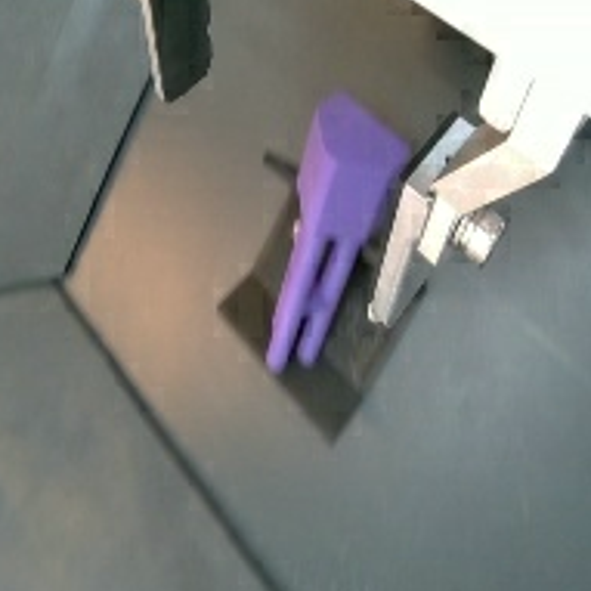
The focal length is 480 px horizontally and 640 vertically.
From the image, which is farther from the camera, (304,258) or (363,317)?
(363,317)

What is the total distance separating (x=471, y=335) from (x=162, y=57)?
27.9 centimetres

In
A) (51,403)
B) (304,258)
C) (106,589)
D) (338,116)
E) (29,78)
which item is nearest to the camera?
(338,116)

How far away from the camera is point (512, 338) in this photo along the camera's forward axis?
34.4cm

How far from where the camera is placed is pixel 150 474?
16.78 inches

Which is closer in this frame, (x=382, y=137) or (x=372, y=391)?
(x=382, y=137)

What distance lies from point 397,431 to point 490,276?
108 mm

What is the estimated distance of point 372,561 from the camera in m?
0.383

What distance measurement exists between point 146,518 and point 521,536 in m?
0.288

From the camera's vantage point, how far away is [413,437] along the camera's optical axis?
37.0 centimetres

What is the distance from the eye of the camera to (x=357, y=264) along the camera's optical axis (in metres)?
0.372

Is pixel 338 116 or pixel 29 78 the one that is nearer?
pixel 338 116

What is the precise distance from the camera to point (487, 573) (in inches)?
13.98

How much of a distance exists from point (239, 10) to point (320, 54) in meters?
0.082

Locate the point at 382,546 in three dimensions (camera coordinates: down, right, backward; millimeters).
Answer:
(143, 65, -381)

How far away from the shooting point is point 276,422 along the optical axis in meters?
0.408

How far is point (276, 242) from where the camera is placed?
15.54 inches

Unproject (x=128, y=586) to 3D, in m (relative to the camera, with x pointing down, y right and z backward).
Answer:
(0.177, -0.136, -0.388)

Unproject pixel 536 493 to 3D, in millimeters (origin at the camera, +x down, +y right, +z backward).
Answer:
(99, 161, -342)

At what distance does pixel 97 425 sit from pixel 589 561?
1.271 ft

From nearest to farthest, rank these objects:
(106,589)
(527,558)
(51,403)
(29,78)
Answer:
(527,558) < (106,589) < (29,78) < (51,403)

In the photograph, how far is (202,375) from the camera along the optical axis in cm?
43.3

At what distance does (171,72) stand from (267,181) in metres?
0.260
